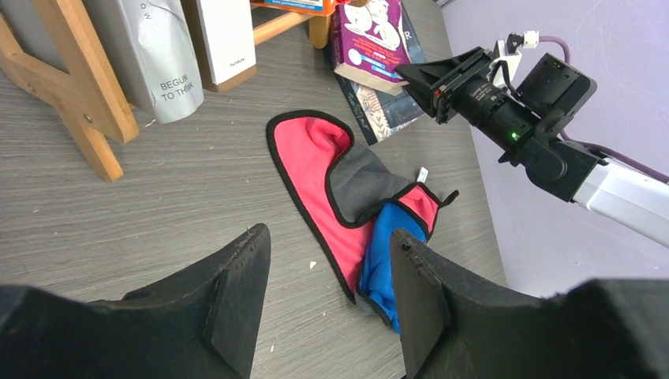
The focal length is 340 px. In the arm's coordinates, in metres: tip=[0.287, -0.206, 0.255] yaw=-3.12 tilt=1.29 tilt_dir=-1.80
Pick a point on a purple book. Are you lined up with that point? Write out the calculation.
Purple book: pixel (368, 45)
Where the gripper would land if it went straight down: (169, 273)
Gap right in the image: about 0.200 m
Gap up in the image: about 0.327 m
Image right, in the arm's axes = (cos(yaw), sin(yaw)) = (cos(-3.12), sin(-3.12)) = (-1.000, -0.022)
Image up, in the arm's axes = (-sin(yaw), cos(yaw)) = (0.022, -1.000)
Move = gap right * image right + gap up * image up = 0.200 * (-1.000, -0.022) + 0.327 * (0.022, -1.000) = (-0.193, -0.331) m
Goal = tip + move = (0.287, -0.206) + (-0.193, -0.331) = (0.094, -0.537) m
Distance to move = sqrt((-0.193)^2 + (-0.331)^2) = 0.383 m
Lined up (within 0.02 m)? 0.383 >= 0.02, so no
